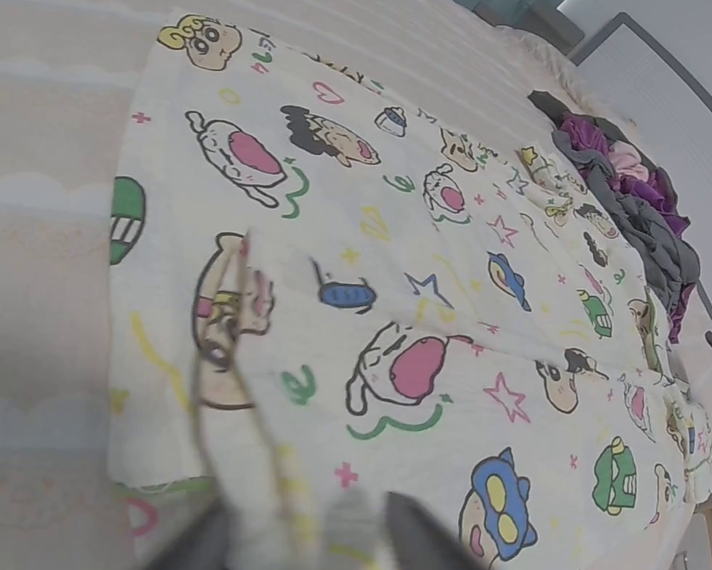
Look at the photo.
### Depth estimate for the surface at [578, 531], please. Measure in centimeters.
15.2 centimeters.

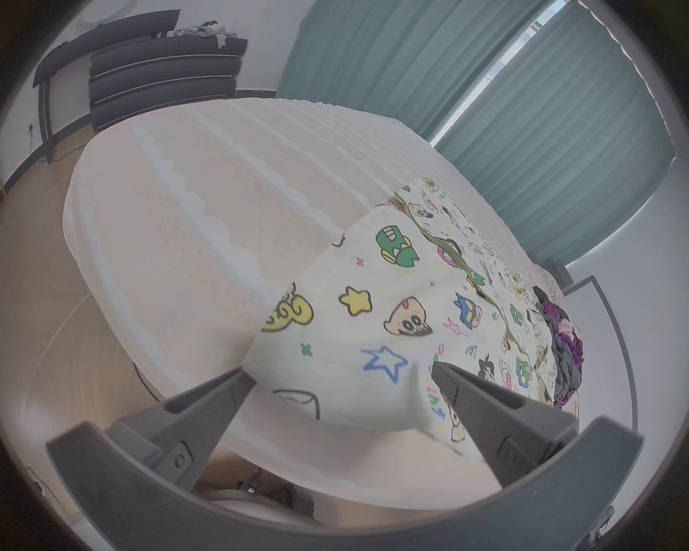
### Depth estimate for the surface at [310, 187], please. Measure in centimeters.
17.0 centimeters.

